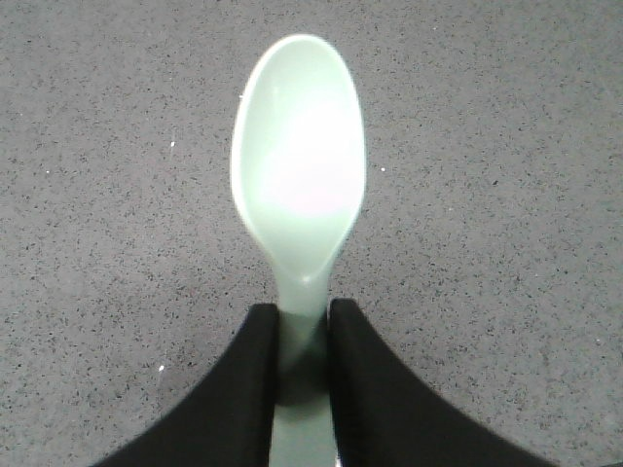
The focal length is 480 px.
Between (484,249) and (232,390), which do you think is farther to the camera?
(484,249)

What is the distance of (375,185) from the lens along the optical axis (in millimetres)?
452

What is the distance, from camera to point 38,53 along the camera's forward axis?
495 millimetres

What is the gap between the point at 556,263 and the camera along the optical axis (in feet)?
1.398

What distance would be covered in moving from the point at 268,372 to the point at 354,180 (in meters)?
0.051

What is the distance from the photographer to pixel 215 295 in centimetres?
40.4

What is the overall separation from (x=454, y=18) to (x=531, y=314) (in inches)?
12.89

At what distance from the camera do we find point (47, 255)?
413 mm

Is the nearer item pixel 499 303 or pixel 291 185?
pixel 291 185

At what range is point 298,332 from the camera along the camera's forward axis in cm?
11.3

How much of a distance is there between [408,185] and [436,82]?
0.126 metres

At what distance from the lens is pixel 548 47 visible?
524 mm

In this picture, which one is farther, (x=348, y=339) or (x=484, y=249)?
(x=484, y=249)

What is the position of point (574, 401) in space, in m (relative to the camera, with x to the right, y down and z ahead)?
(0.215, 0.148, 0.382)

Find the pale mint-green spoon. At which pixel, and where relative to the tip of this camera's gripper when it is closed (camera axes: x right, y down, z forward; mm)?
(300, 165), offset (0, -41, -8)

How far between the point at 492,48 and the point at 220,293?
38.4 cm

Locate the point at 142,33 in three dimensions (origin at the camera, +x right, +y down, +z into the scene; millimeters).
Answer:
(-166, -189, 511)

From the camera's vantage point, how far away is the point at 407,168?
460 millimetres
